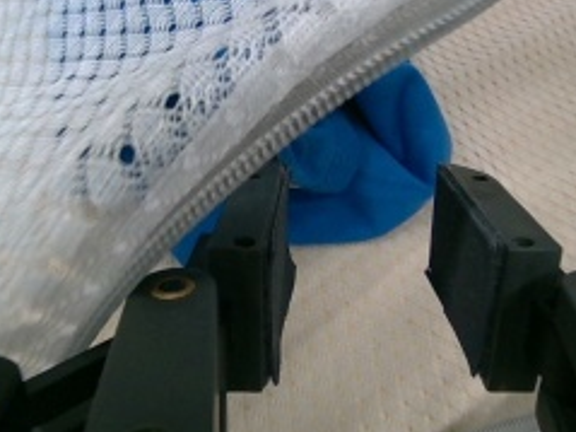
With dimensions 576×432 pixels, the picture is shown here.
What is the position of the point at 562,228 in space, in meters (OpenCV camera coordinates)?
(0.096, 0.004, 0.175)

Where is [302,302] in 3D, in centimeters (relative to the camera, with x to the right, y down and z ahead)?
(0.5, 2.6, 15.7)

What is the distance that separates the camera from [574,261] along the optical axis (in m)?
0.17

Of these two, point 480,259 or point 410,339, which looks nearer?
point 480,259

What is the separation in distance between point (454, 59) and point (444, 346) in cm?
11.6

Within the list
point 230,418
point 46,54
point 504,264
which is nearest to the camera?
point 504,264

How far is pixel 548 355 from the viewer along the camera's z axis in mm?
75

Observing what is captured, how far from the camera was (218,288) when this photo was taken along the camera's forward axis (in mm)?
79

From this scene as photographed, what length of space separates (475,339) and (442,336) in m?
0.07

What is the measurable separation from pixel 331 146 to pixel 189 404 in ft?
0.38

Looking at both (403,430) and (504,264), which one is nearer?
(504,264)

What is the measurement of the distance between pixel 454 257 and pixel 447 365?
70mm

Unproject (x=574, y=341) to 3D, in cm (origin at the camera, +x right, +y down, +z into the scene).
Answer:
(3.7, 1.6, 6.5)

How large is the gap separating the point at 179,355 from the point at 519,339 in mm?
52

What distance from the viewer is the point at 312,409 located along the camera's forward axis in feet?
0.47

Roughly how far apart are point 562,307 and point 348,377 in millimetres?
88

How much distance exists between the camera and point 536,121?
0.642ft

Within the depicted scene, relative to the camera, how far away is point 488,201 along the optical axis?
90 mm

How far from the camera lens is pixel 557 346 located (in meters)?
0.07

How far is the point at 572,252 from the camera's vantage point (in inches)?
6.75

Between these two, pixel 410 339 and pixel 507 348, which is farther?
pixel 410 339

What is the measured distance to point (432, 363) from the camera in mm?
152

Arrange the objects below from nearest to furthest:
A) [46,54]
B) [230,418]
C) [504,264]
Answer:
[504,264], [230,418], [46,54]
